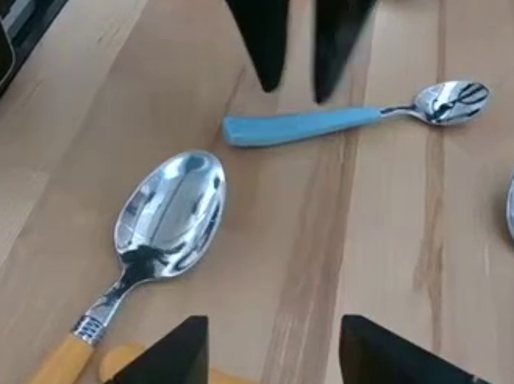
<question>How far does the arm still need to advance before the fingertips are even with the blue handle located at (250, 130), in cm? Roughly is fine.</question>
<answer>Approximately 16 centimeters.</answer>
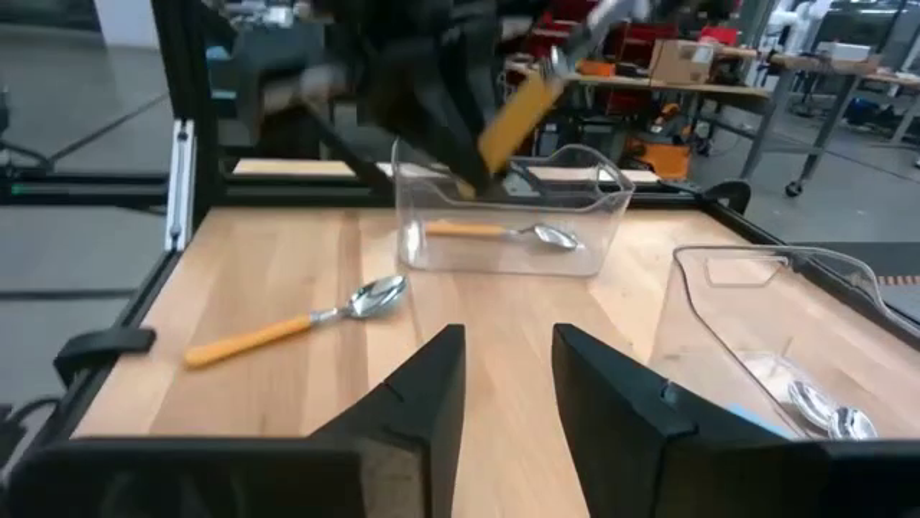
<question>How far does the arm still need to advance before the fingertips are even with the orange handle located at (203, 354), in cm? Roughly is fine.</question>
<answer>Approximately 20 centimeters.</answer>
